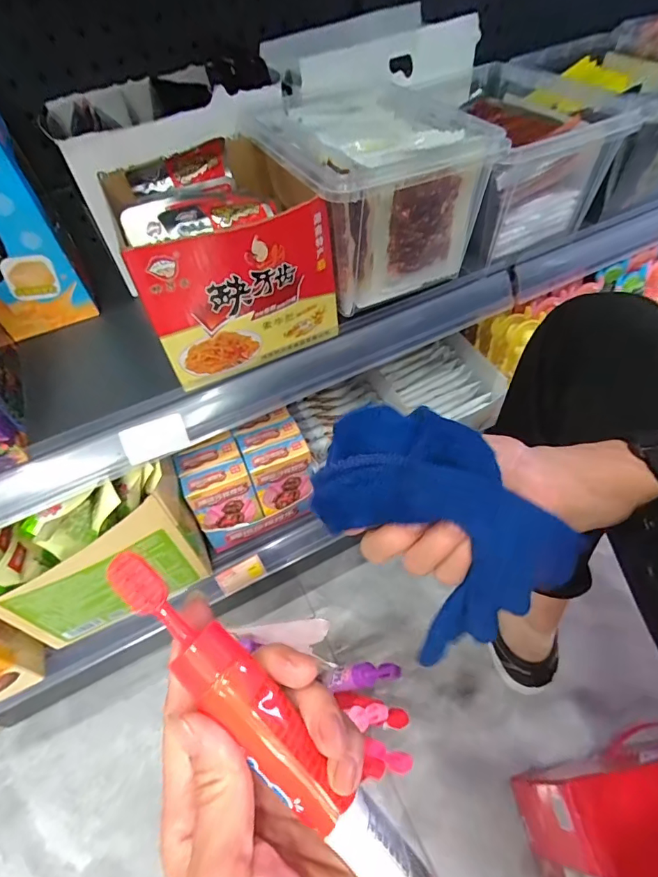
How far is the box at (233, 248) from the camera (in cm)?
38.7
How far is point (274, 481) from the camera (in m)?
0.478
